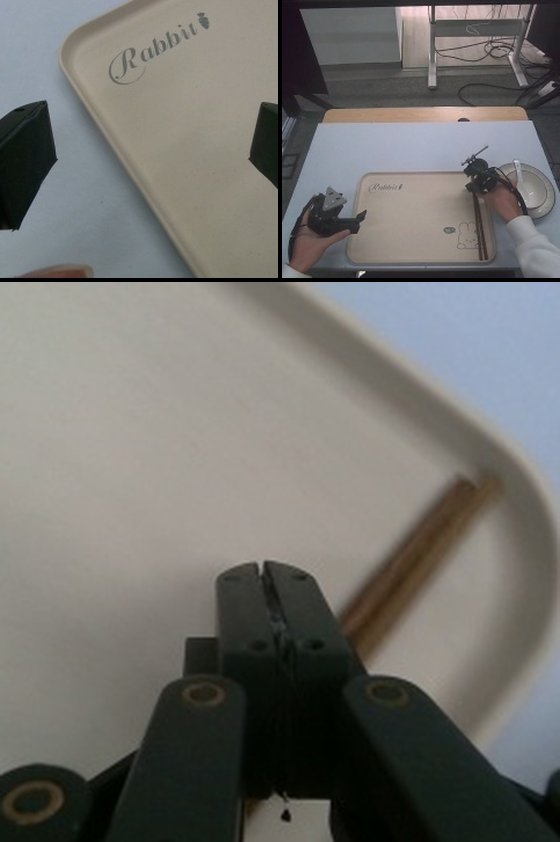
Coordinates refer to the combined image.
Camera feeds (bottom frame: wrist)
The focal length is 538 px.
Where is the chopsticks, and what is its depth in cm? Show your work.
Pixel: (422, 547)
Opposite edges: (400, 542), (436, 572)
Apparent size = sqrt((436 - 400)^2 + (572 - 542)^2) = 47 px
Real size: about 1.0 cm
Depth = focal length * real size / apparent size = 538 * 1.0 / 47 = 11.4 cm
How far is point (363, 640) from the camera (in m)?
0.117
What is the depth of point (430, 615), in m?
0.119
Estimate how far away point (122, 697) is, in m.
0.119
